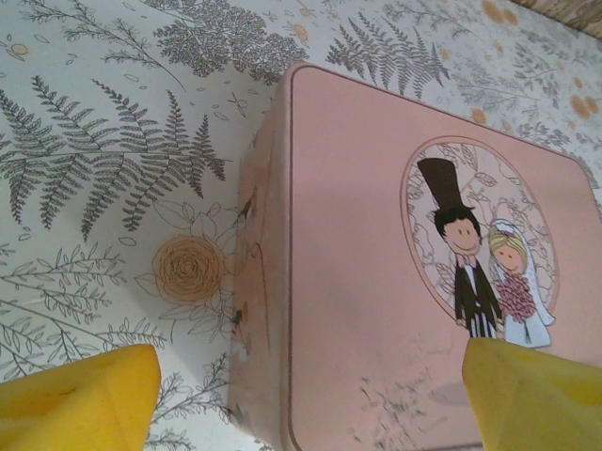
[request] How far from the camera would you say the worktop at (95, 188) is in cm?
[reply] 20.2 centimetres
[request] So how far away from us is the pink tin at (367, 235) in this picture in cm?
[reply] 16.2 centimetres
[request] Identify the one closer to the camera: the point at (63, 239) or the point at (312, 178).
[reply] the point at (312, 178)
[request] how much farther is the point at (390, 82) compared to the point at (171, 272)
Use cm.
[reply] 14.1 centimetres
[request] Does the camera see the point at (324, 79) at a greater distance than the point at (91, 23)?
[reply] no
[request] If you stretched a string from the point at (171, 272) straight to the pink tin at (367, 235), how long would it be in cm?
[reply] 11.3 centimetres
